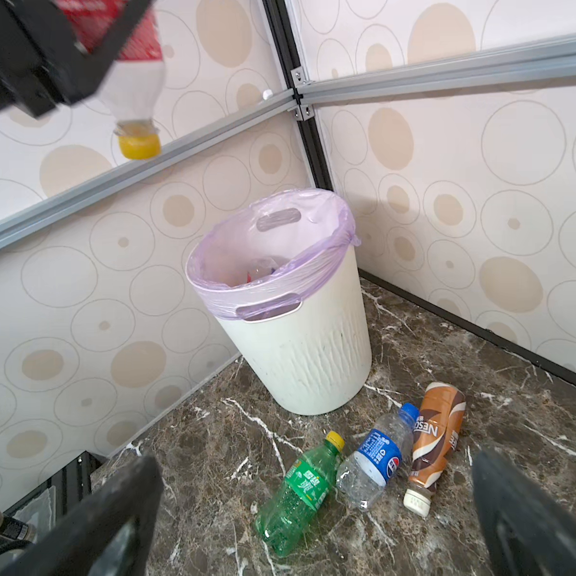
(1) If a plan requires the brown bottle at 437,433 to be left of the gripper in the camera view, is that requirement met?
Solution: no
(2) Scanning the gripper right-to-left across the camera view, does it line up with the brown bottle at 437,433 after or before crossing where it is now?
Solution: before
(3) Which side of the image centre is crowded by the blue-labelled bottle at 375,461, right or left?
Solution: right
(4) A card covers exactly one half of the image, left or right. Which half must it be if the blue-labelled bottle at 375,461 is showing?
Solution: left
